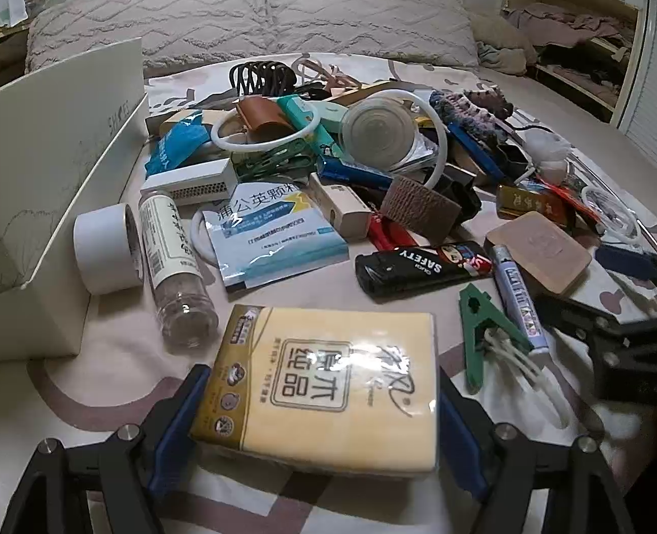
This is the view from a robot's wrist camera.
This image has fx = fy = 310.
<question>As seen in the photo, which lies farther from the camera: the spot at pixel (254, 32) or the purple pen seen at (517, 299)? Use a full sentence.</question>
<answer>Of the two, the spot at pixel (254, 32) and the purple pen seen at (517, 299), the farther is the spot at pixel (254, 32).</answer>
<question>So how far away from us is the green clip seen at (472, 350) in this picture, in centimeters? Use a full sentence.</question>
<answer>The range from the camera to the green clip seen at (472, 350) is 12 cm.</answer>
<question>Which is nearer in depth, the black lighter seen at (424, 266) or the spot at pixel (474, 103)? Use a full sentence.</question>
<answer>Between the black lighter seen at (424, 266) and the spot at pixel (474, 103), the lens is nearest to the black lighter seen at (424, 266).</answer>
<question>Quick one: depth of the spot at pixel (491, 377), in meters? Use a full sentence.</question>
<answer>Measured from the camera, the spot at pixel (491, 377) is 0.12 m away.</answer>
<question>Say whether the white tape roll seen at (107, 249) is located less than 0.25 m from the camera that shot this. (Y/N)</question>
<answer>Y</answer>
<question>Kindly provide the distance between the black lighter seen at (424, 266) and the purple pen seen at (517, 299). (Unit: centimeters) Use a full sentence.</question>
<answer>The distance from the black lighter seen at (424, 266) to the purple pen seen at (517, 299) is 5 cm.</answer>
